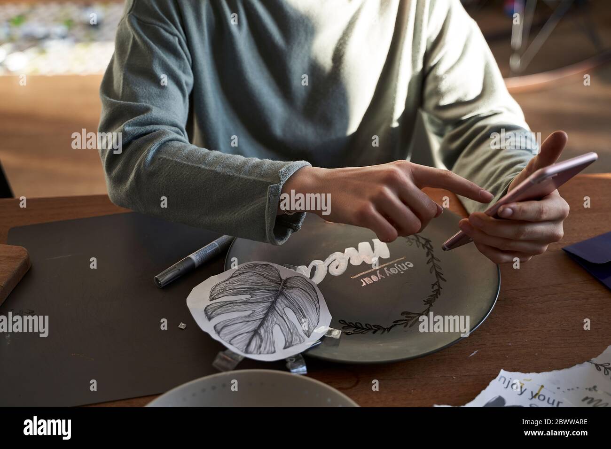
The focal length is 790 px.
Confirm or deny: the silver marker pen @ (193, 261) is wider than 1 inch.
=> No.
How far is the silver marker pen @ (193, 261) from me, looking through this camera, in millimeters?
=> Approx. 762 millimeters.
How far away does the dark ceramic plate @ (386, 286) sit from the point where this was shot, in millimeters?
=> Approx. 742 millimeters.
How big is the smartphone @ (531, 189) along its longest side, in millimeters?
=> Approx. 155 millimeters.
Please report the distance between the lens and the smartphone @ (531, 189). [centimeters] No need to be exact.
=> Approx. 68 centimeters.
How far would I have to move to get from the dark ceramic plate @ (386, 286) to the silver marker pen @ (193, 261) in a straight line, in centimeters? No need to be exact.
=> Approx. 19 centimeters.
